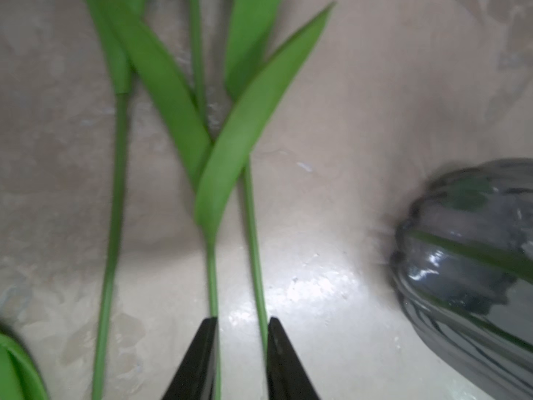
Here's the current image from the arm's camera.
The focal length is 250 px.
Measured along the approach axis, the fingertips are short of the thin green stem near column 121, row 97 by 67 mm.
Centering the tool tip on the thin green stem near column 121, row 97 calls for a sideways translation of 57 mm left.
Measured in the wrist cam image, the thin green stem near column 121, row 97's vertical distance from the end effector's aim line is 72 mm up.
